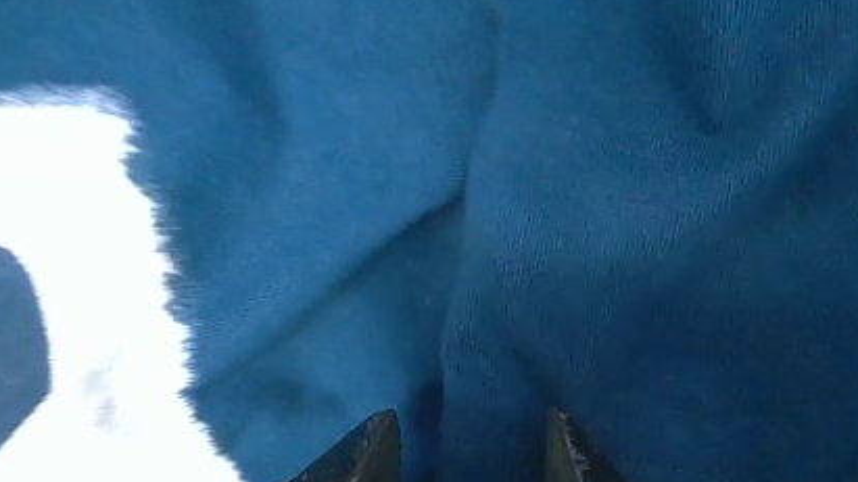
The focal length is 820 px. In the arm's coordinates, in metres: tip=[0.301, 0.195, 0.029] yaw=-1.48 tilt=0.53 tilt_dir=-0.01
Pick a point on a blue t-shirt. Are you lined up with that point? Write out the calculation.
Blue t-shirt: at (228, 149)
Spot straight below the gripper: (469, 435)
Offset right in the image ~ -0.035 m
Offset up in the image ~ 0.052 m
Image right, in the arm's axes = (cos(yaw), sin(yaw)) = (cos(-1.48), sin(-1.48)) = (0.091, -0.996)
Image up, in the arm's axes = (-sin(yaw), cos(yaw)) = (0.996, 0.091)
Move = offset right * image right + offset up * image up = -0.035 * (0.091, -0.996) + 0.052 * (0.996, 0.091) = (0.049, 0.040) m
Goal = tip + move = (0.301, 0.195) + (0.049, 0.040) = (0.350, 0.235) m
Length of the move = sqrt(0.049**2 + 0.040**2) = 0.063 m
Lined up (within 0.02 m)? 0.063 >= 0.02, so no
